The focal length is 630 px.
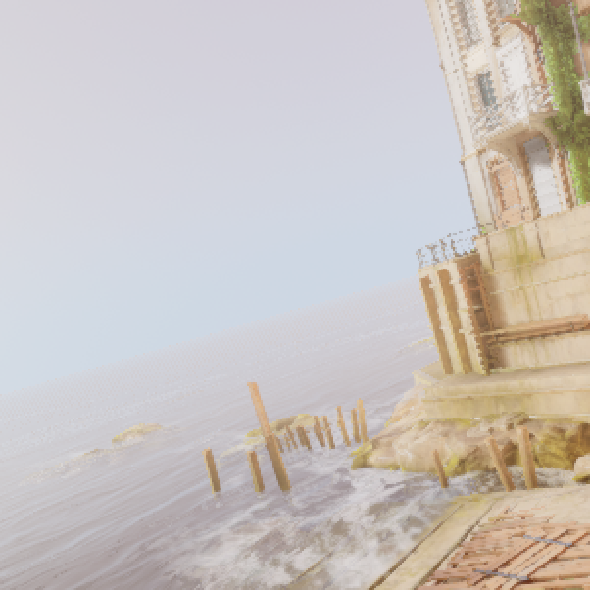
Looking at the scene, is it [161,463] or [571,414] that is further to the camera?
[161,463]

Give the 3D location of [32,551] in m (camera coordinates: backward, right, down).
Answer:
(-35.12, -14.13, 14.30)

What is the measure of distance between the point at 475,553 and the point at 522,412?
890 centimetres

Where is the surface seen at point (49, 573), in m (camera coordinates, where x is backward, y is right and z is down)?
(-30.11, -11.42, 13.37)

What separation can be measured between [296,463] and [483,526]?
20598 mm

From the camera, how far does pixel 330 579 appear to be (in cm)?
1752

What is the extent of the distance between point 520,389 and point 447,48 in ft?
57.3

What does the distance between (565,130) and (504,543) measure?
1827 cm

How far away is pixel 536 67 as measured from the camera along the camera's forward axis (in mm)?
26645

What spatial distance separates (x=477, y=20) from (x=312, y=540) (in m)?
23.8

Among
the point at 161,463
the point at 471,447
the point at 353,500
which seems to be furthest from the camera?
the point at 161,463

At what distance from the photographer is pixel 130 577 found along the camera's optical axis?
25957mm

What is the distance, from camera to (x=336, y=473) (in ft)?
97.0

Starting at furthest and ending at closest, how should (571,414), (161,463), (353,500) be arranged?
(161,463) → (353,500) → (571,414)

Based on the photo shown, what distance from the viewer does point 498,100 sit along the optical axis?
26.8 m

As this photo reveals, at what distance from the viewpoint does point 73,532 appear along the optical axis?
3666 cm

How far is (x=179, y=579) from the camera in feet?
76.5

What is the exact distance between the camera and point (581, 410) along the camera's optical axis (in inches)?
815

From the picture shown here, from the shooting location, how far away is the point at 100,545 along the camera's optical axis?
105 feet

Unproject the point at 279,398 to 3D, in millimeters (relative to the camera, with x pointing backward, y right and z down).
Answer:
(-66555, -1345, 11403)

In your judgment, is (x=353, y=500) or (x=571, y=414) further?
(x=353, y=500)

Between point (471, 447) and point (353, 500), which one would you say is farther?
point (353, 500)

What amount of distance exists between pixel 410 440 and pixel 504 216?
1219cm
